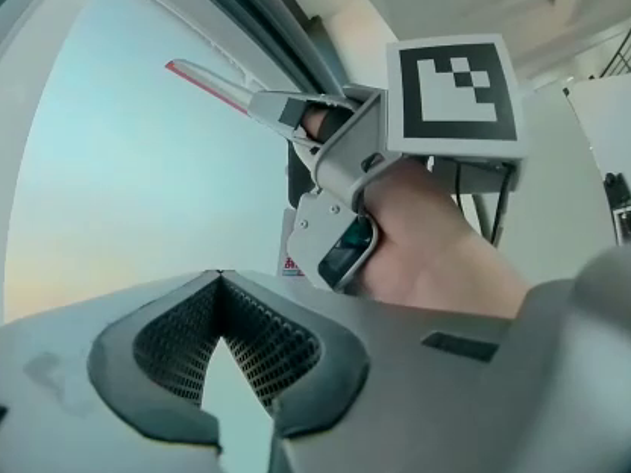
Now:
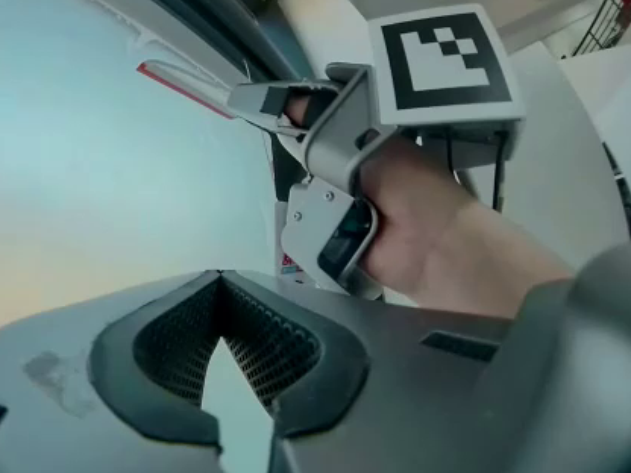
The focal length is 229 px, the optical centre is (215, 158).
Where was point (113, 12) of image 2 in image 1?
[225, 54]
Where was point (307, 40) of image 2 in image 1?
[348, 62]
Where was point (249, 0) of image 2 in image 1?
[300, 19]
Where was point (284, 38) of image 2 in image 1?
[329, 55]
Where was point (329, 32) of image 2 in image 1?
[366, 52]
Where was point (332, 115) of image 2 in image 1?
moved
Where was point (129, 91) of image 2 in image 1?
[246, 126]
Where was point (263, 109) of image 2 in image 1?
moved
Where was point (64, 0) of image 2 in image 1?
[195, 44]
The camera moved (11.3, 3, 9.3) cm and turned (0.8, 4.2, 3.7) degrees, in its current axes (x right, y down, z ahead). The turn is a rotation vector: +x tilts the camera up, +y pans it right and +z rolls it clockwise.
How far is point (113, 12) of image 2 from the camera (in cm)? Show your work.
Match in image 1: (225, 54)
Lens distortion: too large to triangulate
Depth by eye ≈ 25.5 cm
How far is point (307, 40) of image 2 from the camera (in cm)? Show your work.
Match in image 1: (348, 62)
Lens distortion: too large to triangulate
Depth by eye ≈ 78.0 cm
